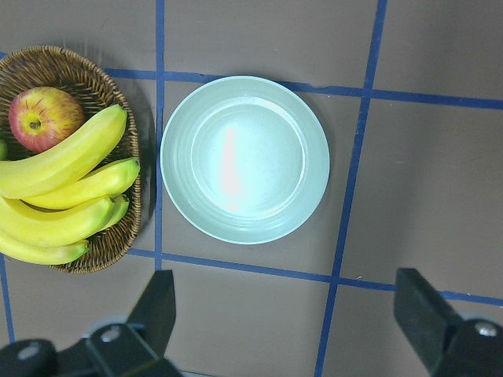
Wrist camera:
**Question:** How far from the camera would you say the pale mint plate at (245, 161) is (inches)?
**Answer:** 17.3 inches.

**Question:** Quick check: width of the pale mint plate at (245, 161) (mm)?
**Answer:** 195 millimeters.

